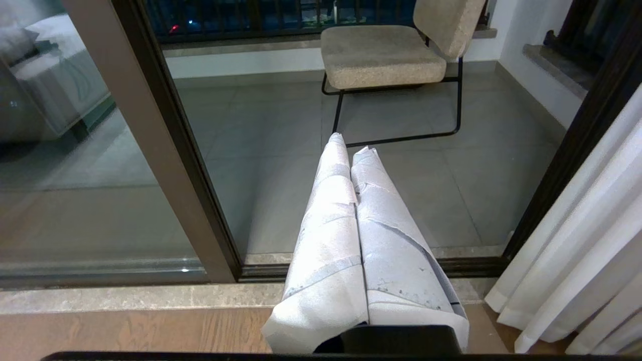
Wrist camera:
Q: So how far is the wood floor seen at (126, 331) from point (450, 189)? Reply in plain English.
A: In the real scene, the wood floor seen at (126, 331) and point (450, 189) are separated by 1.32 m, point to point.
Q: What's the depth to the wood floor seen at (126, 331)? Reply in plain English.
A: The camera sees the wood floor seen at (126, 331) at a depth of 1.01 m.
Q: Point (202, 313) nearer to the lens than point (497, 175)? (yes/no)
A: yes
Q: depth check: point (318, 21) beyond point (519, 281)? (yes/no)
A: yes
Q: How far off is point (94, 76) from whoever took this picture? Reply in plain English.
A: The distance from the camera to point (94, 76) comes out to 1.71 m.
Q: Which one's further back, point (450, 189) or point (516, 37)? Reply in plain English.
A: Depth comparison of point (450, 189) and point (516, 37): the farther is point (516, 37).
